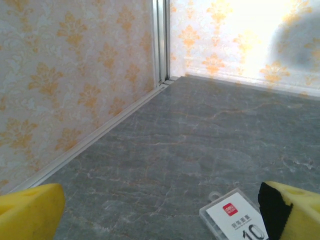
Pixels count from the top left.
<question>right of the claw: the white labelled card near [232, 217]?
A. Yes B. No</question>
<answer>A.</answer>
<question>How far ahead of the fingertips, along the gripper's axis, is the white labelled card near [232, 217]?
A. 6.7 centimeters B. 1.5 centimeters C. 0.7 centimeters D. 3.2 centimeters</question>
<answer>A.</answer>
